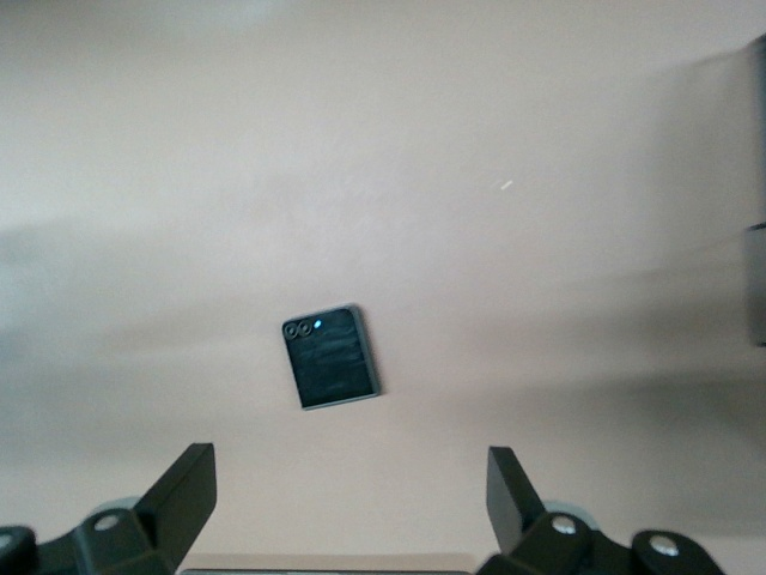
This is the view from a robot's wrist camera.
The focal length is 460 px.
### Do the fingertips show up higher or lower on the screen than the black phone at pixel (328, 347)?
Lower.

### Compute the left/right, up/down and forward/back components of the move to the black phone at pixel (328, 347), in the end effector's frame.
Left 3.9 cm, down 2.3 cm, forward 25.5 cm.

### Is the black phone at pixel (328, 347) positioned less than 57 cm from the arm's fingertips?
Yes.

